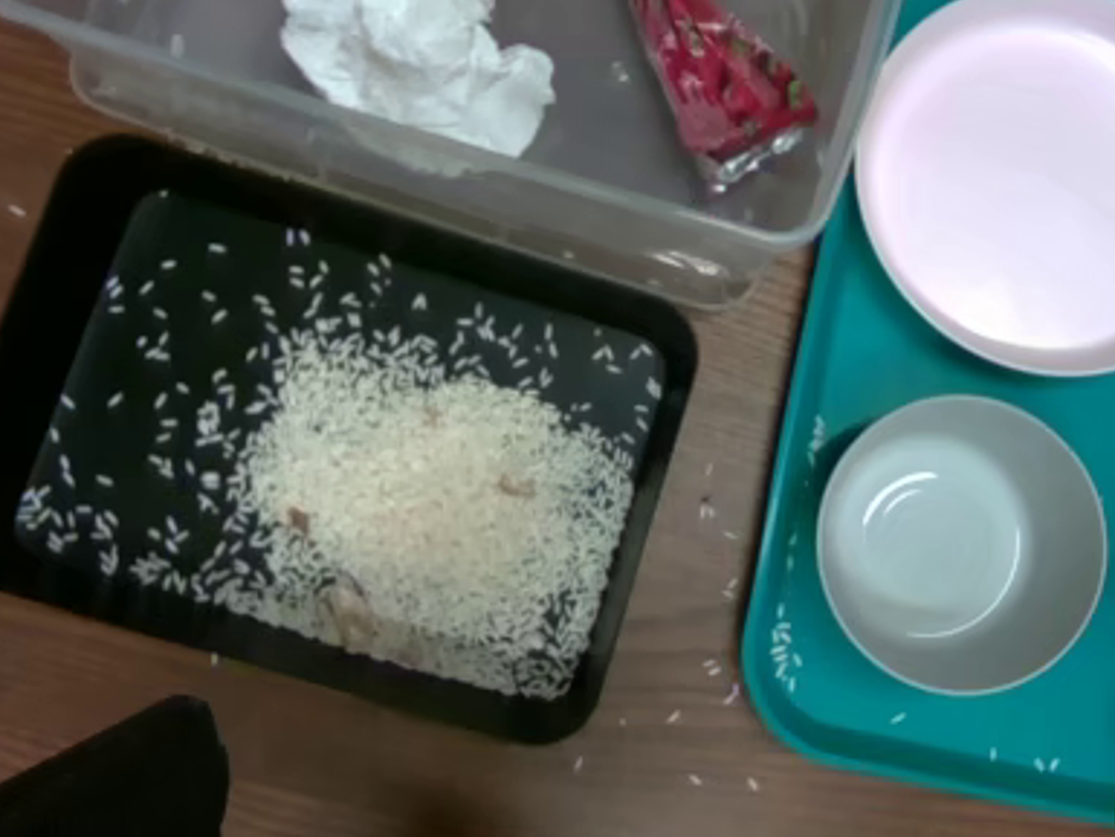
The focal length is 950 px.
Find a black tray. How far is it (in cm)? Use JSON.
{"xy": [137, 189], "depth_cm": 40.3}
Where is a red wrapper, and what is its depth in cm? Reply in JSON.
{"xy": [742, 102], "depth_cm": 40.3}
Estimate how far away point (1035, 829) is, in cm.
41.7
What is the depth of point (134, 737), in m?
0.08
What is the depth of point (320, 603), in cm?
39.9
